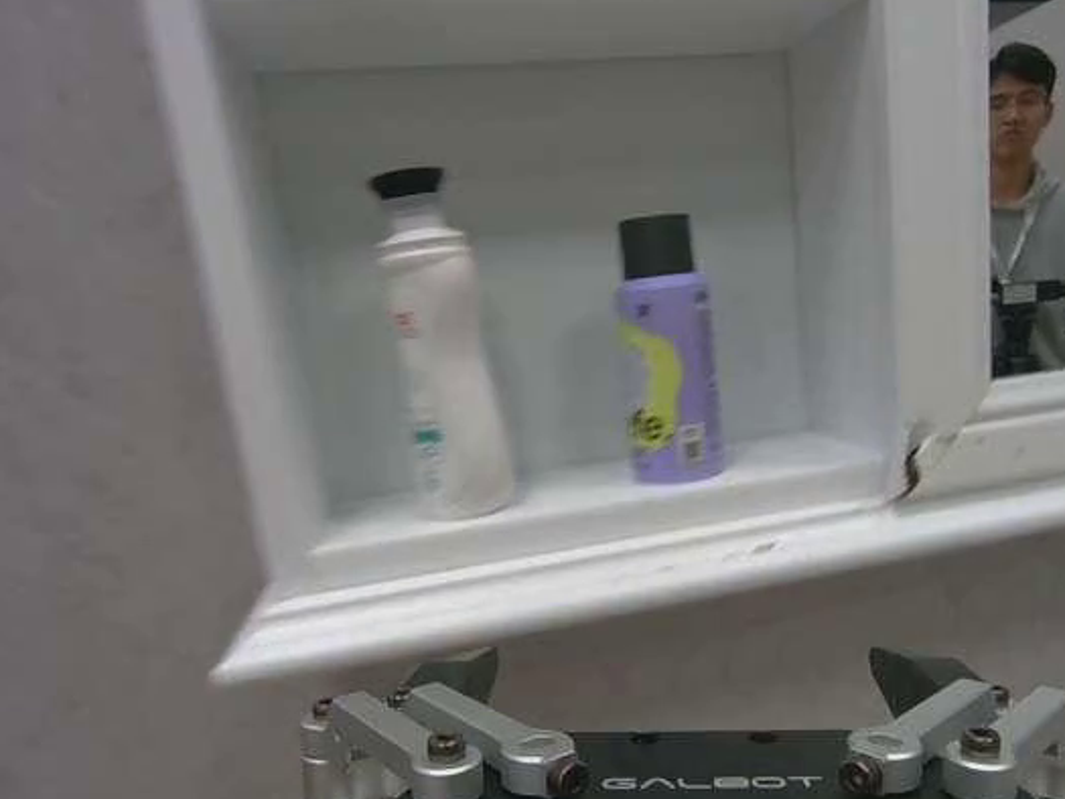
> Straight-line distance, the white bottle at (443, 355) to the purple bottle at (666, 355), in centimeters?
It's about 10 cm.
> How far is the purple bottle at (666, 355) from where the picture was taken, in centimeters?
Close to 38 cm.
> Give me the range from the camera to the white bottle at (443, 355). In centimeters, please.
About 36 cm from the camera.
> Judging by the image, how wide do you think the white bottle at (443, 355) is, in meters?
Something like 0.04 m.
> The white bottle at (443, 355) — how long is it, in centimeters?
Roughly 16 cm at its longest.
